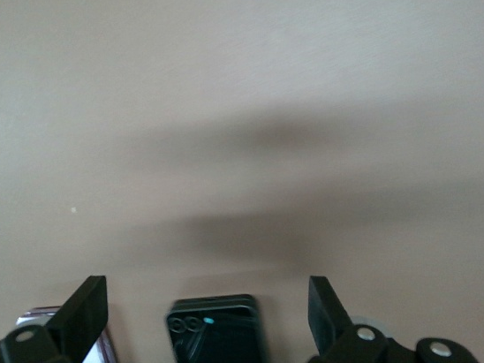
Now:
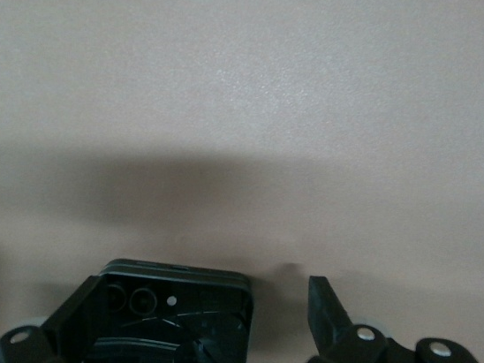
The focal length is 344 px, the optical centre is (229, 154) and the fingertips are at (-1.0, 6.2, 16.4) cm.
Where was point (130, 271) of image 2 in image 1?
[183, 308]
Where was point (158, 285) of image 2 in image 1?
[199, 314]
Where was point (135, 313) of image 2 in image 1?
[191, 331]
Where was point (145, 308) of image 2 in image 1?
[195, 328]
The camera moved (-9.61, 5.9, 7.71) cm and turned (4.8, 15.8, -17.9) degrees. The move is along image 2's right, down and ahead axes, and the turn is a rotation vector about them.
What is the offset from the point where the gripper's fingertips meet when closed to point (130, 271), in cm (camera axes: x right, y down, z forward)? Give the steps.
In image 1: (183, 308)
Lens distortion: small
Corrected for the turn = (183, 308) rotated by (-4.8, -15.8, 17.9) degrees = (18, 321)
Parallax in x = 18 - 130 = -112 px
Pixels from centre = 18 - 229 = -211 px
Depth = (focal length * move right - pixels from centre * move ahead) / parallax = (344 * (-9.61) - (-211) * 7.71) / (-112) = (-3305.84 - (-1626.81)) / (-112) = -1679.03 / (-112) = 15.0 cm
Right of the camera = (x - centre x) * depth / focal length = (130 - 229) * 15.0 / 344 = -4.3 cm
Down from the camera = (y - centre y) * depth / focal length = (271 - 154) * 15.0 / 344 = 5.1 cm
Offset = (right, down, depth) - fingertips = (-4.3, 5.1, 15.0) - (-1.0, 6.2, 16.4) = (-3.3, -1.1, -1.4) cm
Between the fingers? maybe
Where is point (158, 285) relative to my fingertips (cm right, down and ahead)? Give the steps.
In image 1: (199, 314)
Lens distortion: small
Corrected for the turn = (199, 314) rotated by (-4.8, -15.8, 17.9) degrees = (35, 331)
Parallax in x = 35 - 158 = -123 px
Pixels from centre = 35 - 229 = -194 px
Depth = (focal length * move right - pixels from centre * move ahead) / parallax = (344 * (-9.61) - (-194) * 7.71) / (-123) = (-3305.84 - (-1495.74)) / (-123) = -1810.1 / (-123) = 14.7 cm
Right of the camera = (x - centre x) * depth / focal length = (158 - 229) * 14.7 / 344 = -3.0 cm
Down from the camera = (y - centre y) * depth / focal length = (285 - 154) * 14.7 / 344 = 5.6 cm
Offset = (right, down, depth) - fingertips = (-3.0, 5.6, 14.7) - (-1.0, 6.2, 16.4) = (-2.0, -0.6, -1.7) cm
Between the fingers? maybe
